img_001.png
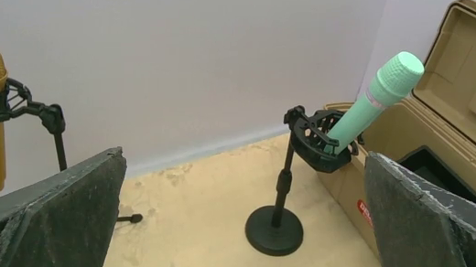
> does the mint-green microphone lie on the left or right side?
right
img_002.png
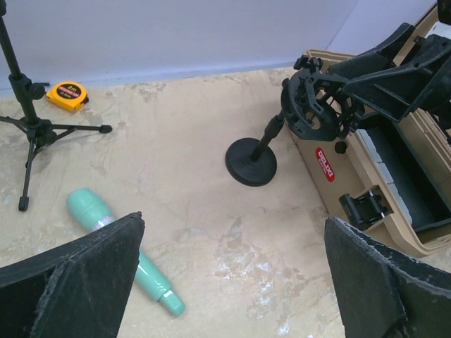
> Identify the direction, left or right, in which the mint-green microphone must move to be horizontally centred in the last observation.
right
